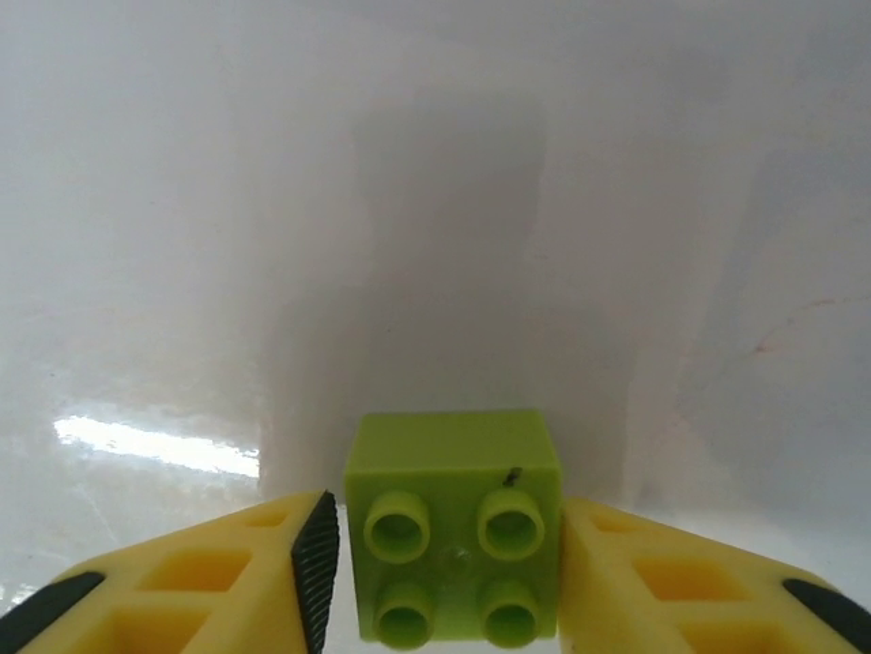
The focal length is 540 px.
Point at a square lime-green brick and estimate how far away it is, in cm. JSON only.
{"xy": [452, 493], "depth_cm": 7.9}
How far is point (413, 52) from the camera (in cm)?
7.8
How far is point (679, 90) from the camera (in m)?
0.079
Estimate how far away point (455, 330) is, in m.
0.090
